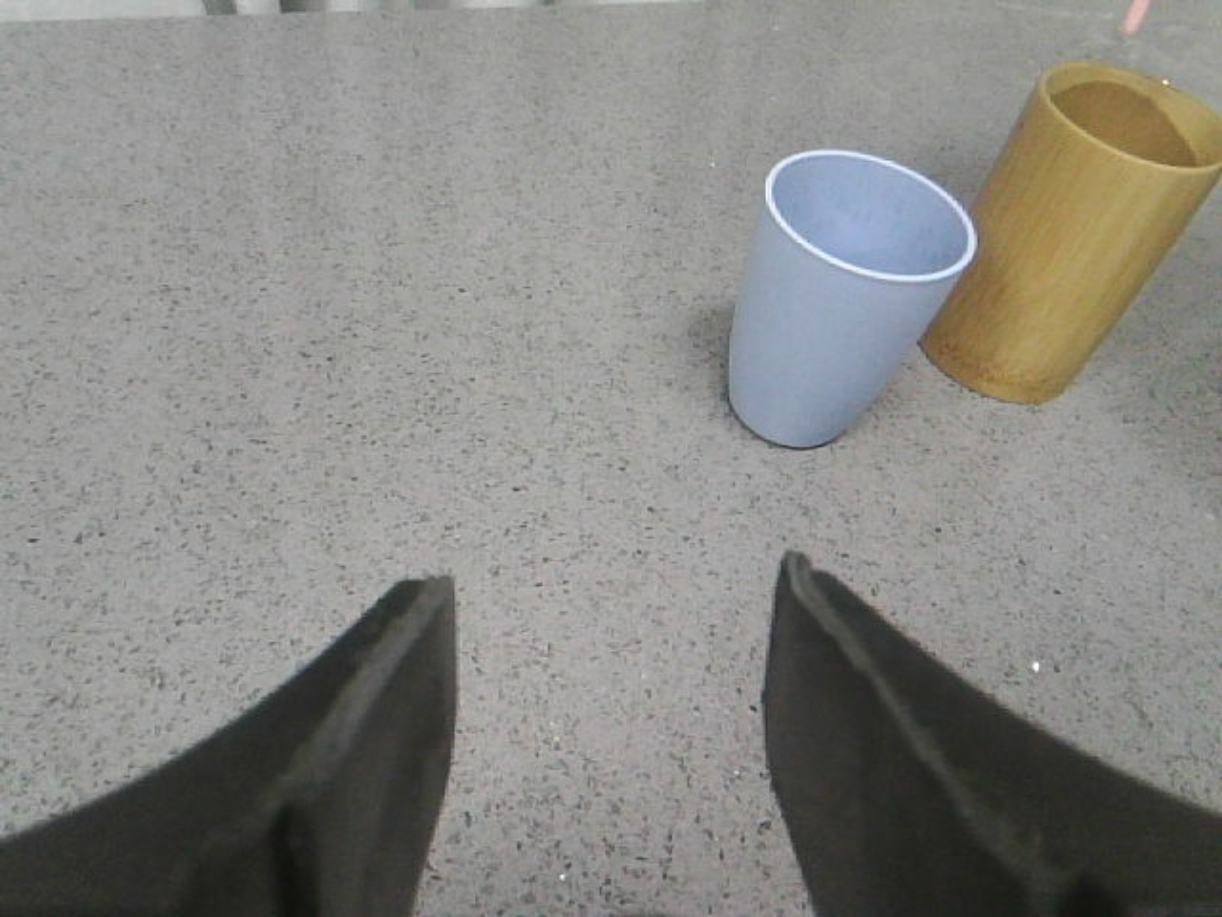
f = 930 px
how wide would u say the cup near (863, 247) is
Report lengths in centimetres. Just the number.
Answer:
7.0
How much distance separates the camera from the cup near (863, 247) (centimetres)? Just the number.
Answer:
39.0
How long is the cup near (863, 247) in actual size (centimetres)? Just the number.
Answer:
11.7
